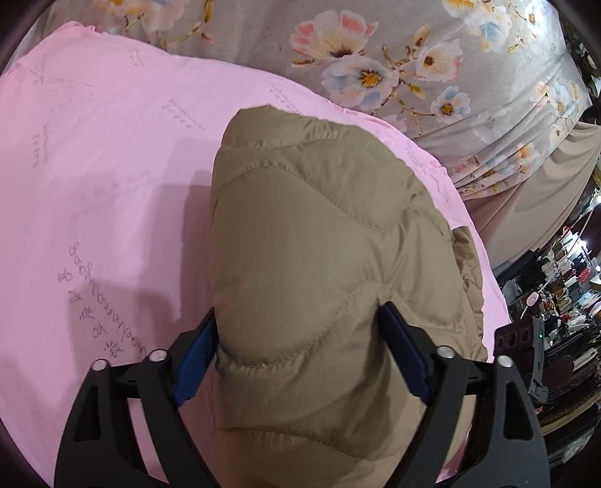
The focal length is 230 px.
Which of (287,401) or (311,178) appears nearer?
(287,401)

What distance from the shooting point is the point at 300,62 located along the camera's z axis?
0.461 meters

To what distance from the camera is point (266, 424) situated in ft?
0.244

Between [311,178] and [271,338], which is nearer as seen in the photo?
[271,338]

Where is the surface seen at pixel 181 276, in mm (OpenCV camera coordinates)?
(-92, 25, 163)

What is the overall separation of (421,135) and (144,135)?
847 mm

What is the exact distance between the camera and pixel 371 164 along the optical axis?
14.4cm

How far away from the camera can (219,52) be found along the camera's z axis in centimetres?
39.5

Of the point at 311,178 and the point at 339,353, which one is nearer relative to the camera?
the point at 339,353

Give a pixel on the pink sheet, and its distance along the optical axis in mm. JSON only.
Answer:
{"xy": [112, 169], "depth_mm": 171}

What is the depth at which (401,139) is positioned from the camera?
0.689m

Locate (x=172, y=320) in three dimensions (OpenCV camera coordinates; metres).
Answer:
(-0.091, 0.054, 0.140)

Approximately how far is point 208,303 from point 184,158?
17.2cm

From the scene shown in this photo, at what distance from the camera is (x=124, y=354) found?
0.352ft

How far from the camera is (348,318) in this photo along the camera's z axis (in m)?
0.099

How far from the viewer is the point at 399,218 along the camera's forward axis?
0.141m

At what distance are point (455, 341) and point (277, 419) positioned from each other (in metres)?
0.127

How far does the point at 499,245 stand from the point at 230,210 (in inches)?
52.93
